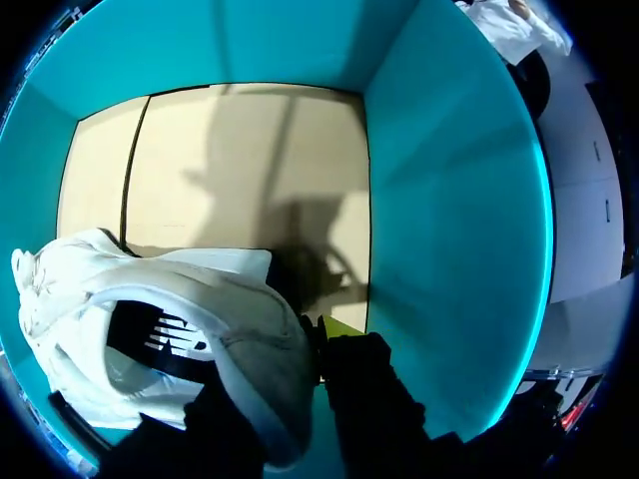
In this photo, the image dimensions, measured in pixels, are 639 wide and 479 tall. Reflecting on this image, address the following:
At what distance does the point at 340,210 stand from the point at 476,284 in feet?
0.379

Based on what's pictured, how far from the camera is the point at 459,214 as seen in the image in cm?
7.5

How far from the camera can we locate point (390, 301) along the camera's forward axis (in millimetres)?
133

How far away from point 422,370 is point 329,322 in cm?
6.1

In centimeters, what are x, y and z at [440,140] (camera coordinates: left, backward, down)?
(-6.3, -8.2, -4.9)

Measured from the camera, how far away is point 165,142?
0.444ft

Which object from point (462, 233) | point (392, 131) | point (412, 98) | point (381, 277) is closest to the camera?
point (462, 233)

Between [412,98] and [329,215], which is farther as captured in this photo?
[329,215]

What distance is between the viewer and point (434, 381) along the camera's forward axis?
0.077 m

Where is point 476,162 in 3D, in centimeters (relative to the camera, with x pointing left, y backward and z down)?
(-6.6, -6.2, -3.1)

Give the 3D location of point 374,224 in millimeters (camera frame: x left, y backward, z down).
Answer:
(-48, -161, -12)

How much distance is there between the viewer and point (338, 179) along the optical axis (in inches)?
6.40

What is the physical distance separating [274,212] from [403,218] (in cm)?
9.1

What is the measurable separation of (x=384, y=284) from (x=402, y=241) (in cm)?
3.7

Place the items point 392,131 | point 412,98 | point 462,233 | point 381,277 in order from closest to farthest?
point 462,233
point 412,98
point 392,131
point 381,277

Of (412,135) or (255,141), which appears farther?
(255,141)

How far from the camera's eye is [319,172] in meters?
0.160

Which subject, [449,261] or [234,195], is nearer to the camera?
[449,261]

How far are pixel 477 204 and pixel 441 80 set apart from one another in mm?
67

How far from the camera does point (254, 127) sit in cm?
15.0

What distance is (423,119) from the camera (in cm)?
9.1

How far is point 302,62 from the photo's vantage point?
0.126m

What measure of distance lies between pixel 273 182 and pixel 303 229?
4.2 centimetres
